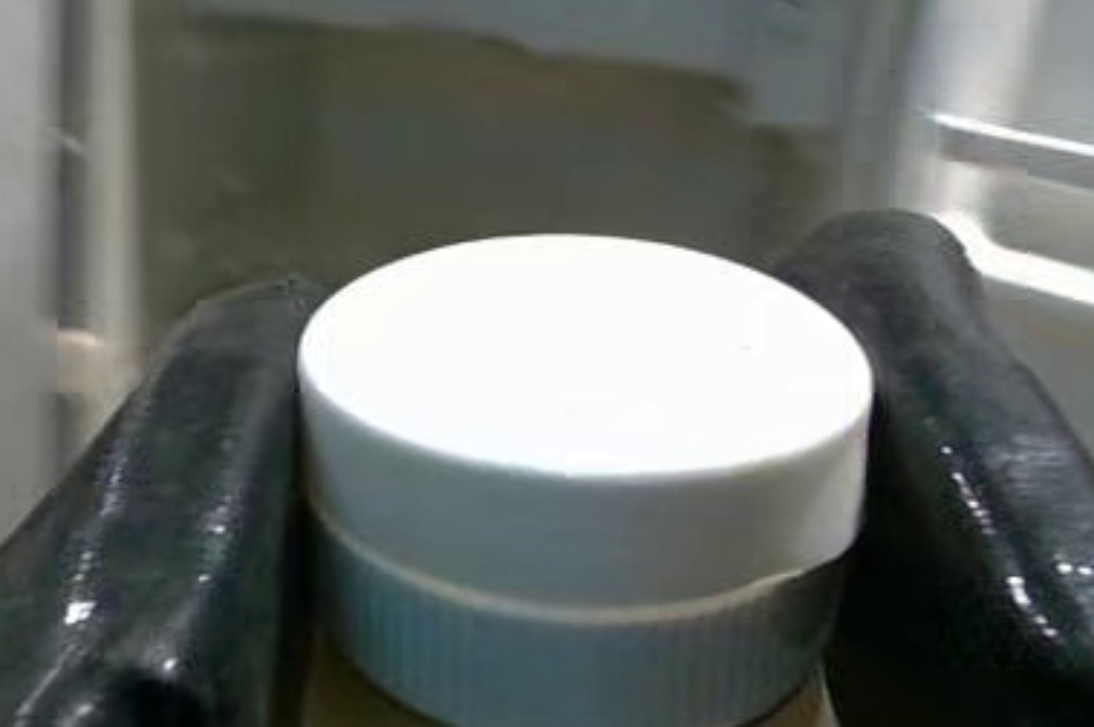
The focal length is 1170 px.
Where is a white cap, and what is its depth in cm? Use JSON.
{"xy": [584, 448], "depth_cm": 6.1}
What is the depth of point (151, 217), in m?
0.70
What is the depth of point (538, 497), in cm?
6.0
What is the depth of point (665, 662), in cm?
6.3
